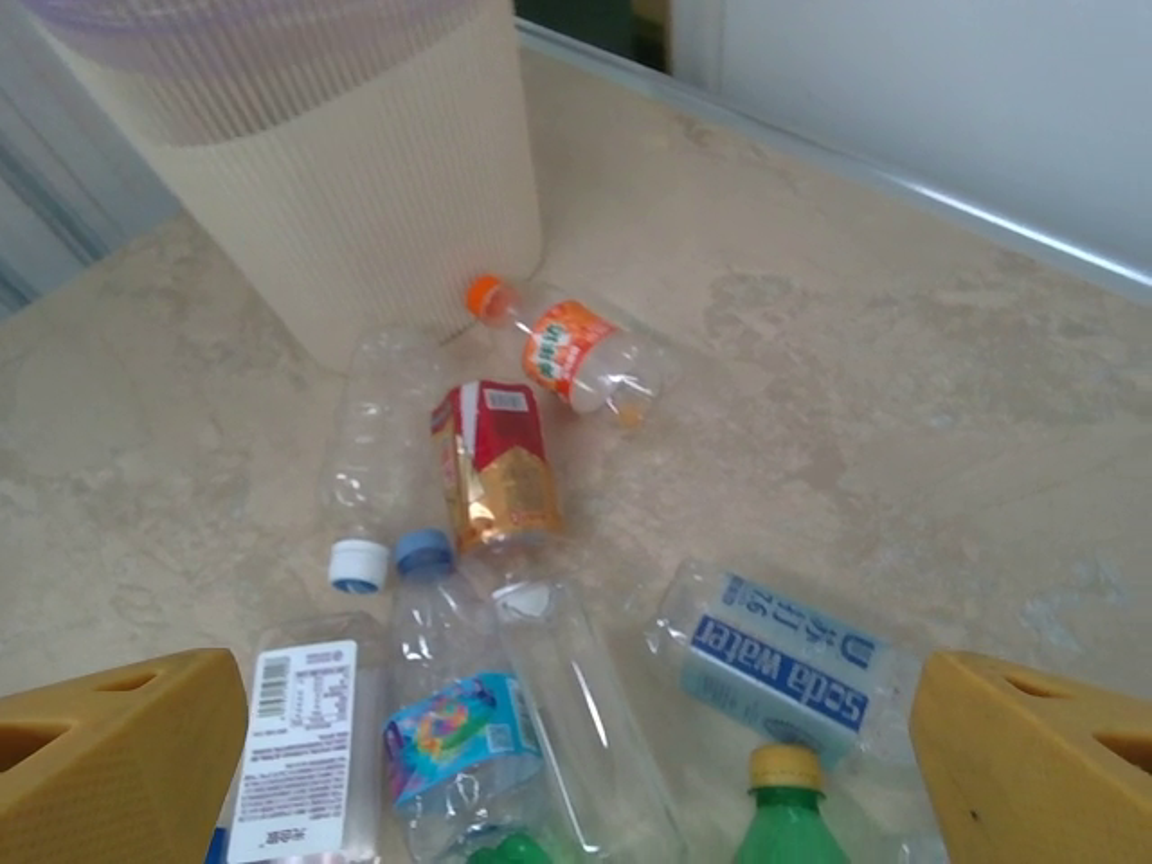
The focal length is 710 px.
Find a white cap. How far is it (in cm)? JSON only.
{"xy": [357, 567], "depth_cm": 37.8}
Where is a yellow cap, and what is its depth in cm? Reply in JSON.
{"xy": [774, 764], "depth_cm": 30.1}
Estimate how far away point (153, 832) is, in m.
0.077
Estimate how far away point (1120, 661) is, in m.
0.337
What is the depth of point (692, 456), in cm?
43.2
